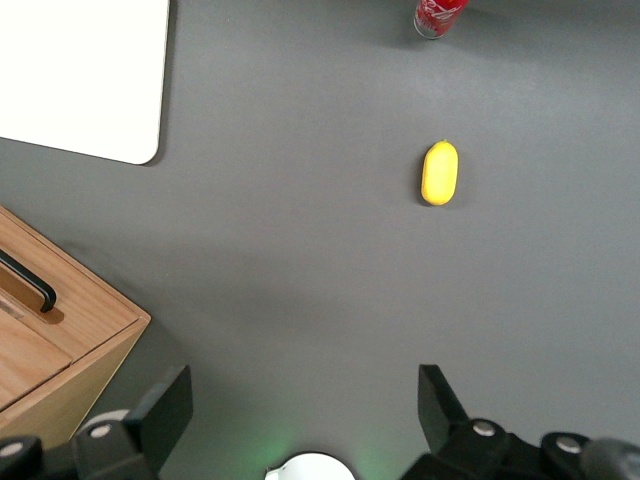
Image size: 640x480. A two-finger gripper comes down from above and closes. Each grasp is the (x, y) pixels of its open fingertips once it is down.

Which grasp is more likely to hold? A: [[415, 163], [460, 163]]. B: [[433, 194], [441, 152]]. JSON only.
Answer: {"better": "A", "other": "too_narrow"}

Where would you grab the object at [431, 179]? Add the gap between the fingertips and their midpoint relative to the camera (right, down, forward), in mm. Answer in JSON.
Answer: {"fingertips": [[414, 170], [460, 175]], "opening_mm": 64, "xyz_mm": [158, -95, 538]}

